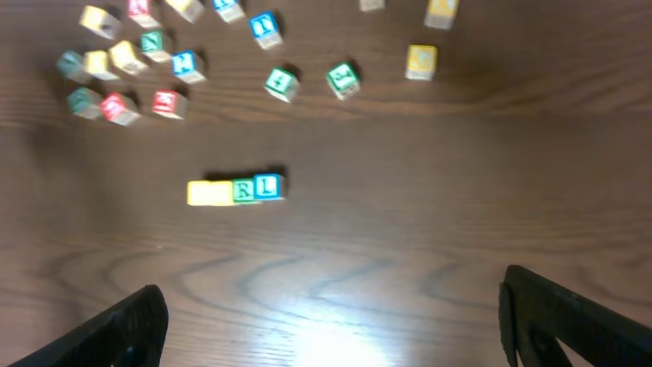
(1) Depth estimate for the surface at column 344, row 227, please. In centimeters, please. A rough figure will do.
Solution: about 42 centimeters
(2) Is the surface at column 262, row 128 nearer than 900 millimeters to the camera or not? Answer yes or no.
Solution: yes
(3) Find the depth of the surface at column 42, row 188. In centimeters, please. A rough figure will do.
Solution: about 50 centimeters
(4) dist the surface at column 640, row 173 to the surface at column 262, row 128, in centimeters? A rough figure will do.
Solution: about 46 centimeters
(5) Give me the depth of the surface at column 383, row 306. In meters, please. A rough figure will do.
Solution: about 0.41 meters
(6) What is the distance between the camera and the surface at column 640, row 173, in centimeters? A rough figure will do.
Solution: about 37 centimeters
